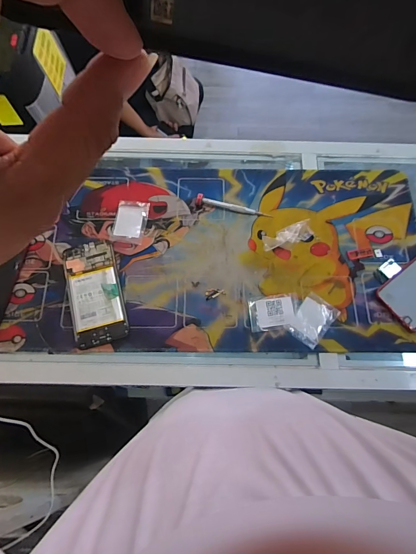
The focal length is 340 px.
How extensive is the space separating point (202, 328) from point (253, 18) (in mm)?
385

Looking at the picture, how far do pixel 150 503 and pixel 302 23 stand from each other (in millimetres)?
275

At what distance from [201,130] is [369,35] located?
194.9 cm

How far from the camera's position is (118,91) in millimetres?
114

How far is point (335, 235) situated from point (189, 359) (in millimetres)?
287

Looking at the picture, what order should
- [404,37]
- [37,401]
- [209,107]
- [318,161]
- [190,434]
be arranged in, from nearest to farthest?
[404,37] < [190,434] < [318,161] < [37,401] < [209,107]

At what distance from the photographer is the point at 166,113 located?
1.277 meters

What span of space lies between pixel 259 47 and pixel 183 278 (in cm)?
38.7

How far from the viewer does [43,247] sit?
1.677 feet

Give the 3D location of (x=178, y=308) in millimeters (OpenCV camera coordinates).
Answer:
(-42, 45, 476)

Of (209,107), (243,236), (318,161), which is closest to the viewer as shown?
(243,236)

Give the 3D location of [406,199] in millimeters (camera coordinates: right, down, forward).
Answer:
(327, -128, 552)

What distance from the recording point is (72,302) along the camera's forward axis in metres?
0.472

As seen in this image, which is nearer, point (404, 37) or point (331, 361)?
point (404, 37)

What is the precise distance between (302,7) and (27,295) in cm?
48.2

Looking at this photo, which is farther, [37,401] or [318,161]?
[37,401]

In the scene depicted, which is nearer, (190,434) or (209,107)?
(190,434)

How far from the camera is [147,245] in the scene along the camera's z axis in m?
0.512

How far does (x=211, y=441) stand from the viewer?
10.91 inches

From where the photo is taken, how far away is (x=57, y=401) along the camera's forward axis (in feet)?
2.498

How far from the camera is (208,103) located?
6.084 ft

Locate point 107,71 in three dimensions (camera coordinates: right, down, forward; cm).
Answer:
(-3.2, -6.5, 11.0)

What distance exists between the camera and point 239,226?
52.0 centimetres
